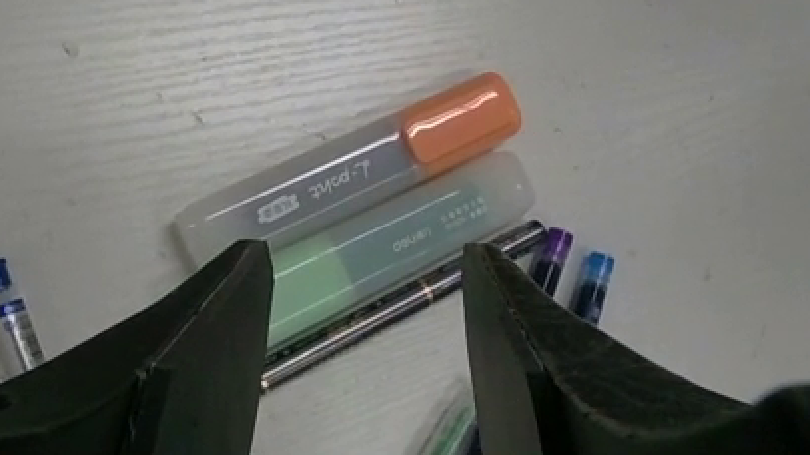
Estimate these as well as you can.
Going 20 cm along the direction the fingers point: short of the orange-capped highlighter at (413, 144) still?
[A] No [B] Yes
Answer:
[A]
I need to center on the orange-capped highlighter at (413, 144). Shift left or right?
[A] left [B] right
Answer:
[B]
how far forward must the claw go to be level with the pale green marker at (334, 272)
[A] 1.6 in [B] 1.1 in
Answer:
[A]
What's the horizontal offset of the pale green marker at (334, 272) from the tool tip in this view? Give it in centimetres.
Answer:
Left by 1.2 cm.
